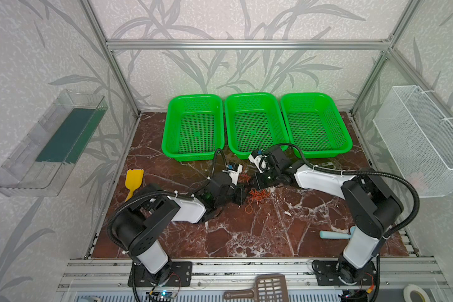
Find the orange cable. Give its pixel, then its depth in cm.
(267, 201), 92.0 cm
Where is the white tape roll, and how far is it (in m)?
(409, 288), 0.719 m
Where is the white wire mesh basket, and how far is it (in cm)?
(440, 165), 61.7 cm
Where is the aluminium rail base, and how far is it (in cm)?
(396, 274), 76.8 cm
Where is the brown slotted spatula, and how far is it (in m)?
(270, 292), 0.725 m
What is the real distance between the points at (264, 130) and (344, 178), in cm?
63.1
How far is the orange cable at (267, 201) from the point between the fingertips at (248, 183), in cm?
10.3
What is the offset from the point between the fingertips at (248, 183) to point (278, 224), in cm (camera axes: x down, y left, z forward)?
14.1, -10.8, -5.5
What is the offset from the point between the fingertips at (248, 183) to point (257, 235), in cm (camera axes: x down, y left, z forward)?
16.9, -2.7, -8.2
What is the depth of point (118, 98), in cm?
111.8
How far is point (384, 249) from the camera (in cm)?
80.9
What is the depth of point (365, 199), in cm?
48.7
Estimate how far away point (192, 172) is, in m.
1.002
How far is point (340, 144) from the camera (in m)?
1.053
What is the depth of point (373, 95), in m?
1.125
